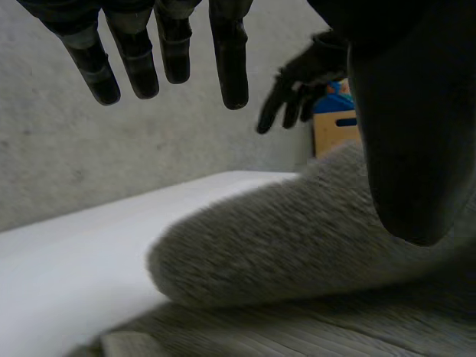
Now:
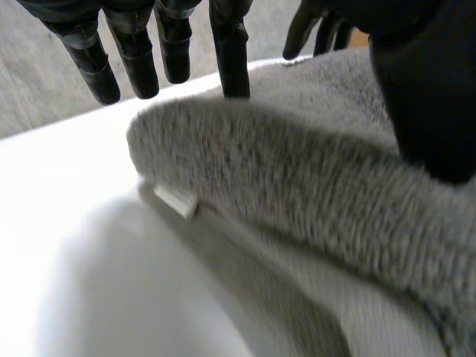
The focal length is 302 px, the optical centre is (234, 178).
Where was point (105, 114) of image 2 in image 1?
[49, 233]
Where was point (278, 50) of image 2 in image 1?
[252, 159]
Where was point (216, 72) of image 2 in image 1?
[187, 181]
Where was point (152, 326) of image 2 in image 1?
out of view
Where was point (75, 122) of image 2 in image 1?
[8, 242]
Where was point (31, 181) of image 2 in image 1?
out of view
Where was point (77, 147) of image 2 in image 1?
out of view
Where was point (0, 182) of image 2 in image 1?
out of view
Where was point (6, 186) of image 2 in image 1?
out of view
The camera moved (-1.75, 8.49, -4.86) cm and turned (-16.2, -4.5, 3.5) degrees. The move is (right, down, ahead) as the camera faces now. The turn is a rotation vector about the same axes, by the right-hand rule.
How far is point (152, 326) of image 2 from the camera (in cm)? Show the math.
Match in image 1: out of view, so can't triangulate
Estimated depth: about 15.2 cm
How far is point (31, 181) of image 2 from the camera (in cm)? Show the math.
Match in image 1: out of view, so can't triangulate
Estimated depth: about 28.8 cm
